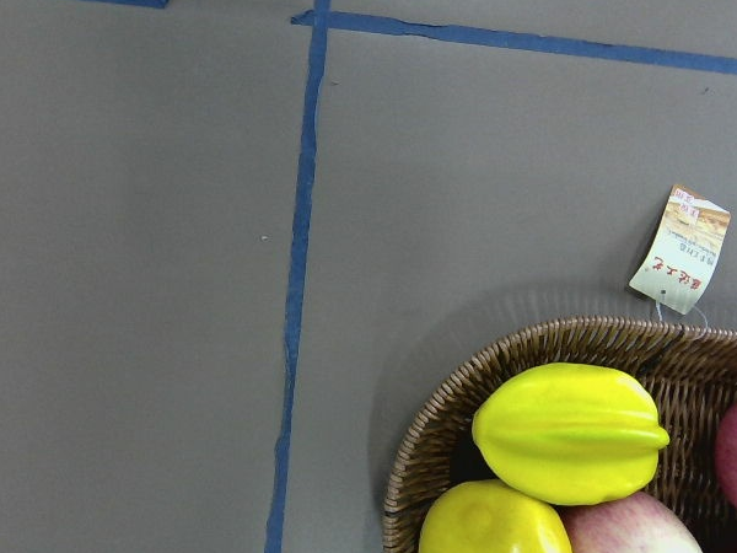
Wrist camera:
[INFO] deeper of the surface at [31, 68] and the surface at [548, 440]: the surface at [31, 68]
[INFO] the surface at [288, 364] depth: 34.2 centimetres
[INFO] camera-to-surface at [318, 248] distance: 34.1 centimetres
